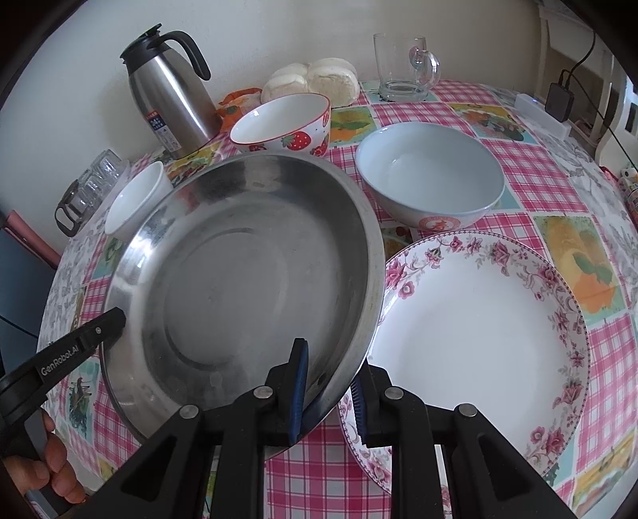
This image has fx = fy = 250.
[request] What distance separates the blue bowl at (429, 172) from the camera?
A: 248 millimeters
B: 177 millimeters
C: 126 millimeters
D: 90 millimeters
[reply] B
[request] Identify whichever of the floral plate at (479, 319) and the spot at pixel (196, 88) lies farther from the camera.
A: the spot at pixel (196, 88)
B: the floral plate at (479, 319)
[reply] A
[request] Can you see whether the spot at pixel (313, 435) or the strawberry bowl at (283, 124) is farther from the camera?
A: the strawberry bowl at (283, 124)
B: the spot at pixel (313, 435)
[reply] A
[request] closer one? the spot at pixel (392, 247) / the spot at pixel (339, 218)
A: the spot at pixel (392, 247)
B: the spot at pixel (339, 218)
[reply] B
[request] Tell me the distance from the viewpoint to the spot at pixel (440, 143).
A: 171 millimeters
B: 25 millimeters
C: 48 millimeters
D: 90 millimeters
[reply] A
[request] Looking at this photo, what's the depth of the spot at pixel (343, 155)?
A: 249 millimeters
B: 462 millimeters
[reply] A
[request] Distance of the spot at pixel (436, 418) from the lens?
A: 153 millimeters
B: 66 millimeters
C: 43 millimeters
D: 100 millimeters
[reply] B
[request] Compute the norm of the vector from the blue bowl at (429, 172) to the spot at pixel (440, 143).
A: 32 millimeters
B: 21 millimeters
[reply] A
